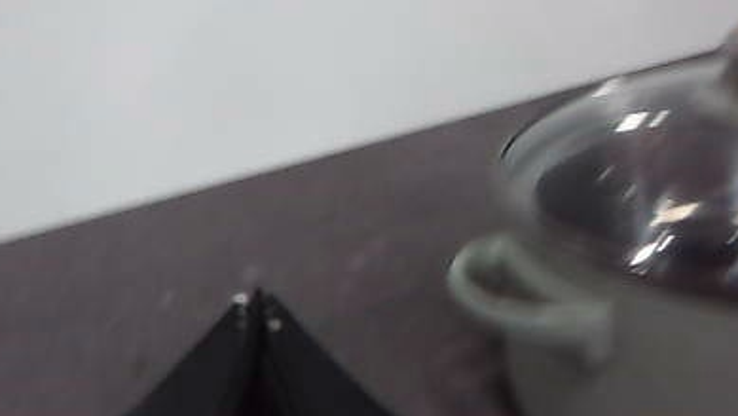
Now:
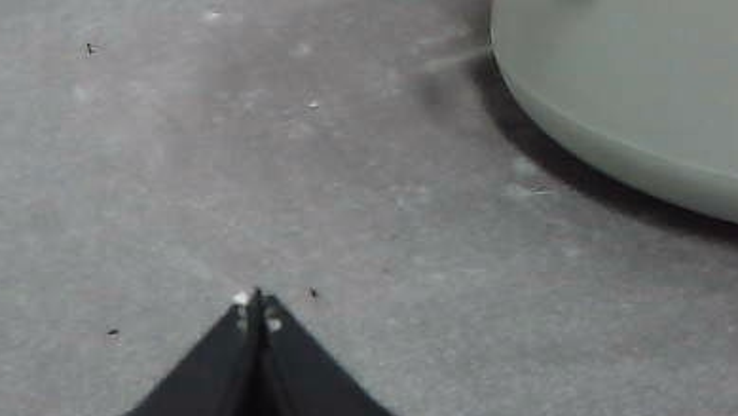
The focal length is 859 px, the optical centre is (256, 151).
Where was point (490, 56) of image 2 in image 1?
[508, 370]
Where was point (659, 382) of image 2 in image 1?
out of view
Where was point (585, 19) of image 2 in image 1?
[586, 394]
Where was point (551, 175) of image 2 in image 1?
out of view
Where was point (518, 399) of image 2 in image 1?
out of view
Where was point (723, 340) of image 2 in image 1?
out of view
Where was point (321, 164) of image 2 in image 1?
out of view
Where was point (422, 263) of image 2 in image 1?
out of view
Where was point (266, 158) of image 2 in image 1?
out of view
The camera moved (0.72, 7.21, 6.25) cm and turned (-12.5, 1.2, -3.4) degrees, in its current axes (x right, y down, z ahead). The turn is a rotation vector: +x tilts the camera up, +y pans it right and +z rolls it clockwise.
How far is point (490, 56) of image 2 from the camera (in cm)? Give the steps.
In image 1: (508, 370)
Lens distortion: small
Without the rotation = (508, 370) rotated by (12.5, -1.2, 3.4) degrees = (473, 191)
Disparity in y = 191 - 56 = 135 px
Pixels from centre = 191 - 151 = 40 px
Depth = (focal length · move down - pixels from centre · move ahead) / disparity = (859 · 7.21 - 40 · 6.25) / 135 = (6193.39 - 250) / 135 = 5943.39 / 135 = 44.0 cm
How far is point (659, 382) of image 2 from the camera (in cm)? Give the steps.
In image 1: out of view, so can't triangulate
Depth ≈ 25.9 cm
